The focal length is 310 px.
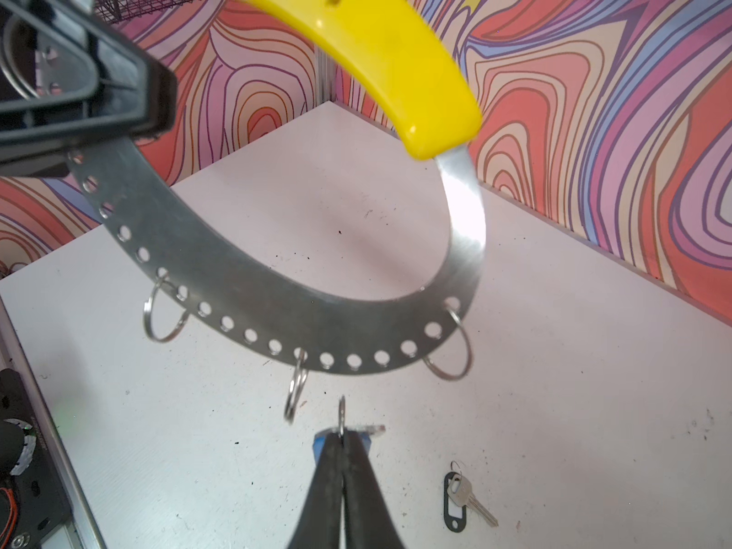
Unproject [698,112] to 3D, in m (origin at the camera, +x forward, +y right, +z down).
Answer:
(0.424, 0.410, -0.189)

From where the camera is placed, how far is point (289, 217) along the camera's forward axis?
1.733 feet

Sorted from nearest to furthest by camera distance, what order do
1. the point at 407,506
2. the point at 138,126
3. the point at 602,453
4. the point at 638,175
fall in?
the point at 138,126, the point at 407,506, the point at 602,453, the point at 638,175

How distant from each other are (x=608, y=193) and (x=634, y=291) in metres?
0.149

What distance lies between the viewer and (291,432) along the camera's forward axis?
346mm

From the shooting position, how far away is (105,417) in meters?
0.331

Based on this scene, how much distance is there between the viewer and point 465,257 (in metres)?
0.079

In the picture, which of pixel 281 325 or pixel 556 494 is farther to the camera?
pixel 556 494

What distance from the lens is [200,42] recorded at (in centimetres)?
50.9

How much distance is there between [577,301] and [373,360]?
1.651ft

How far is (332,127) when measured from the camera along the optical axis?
0.689m

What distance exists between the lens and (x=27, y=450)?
0.952 feet

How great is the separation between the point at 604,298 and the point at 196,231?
576 mm

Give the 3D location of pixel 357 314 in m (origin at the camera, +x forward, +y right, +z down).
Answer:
(0.085, -0.003, 0.011)

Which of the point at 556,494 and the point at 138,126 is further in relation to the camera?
the point at 556,494

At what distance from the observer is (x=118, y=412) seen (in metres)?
0.336

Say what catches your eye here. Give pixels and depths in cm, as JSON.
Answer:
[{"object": "black key", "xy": [457, 499], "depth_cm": 32.8}]

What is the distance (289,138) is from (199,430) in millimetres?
546
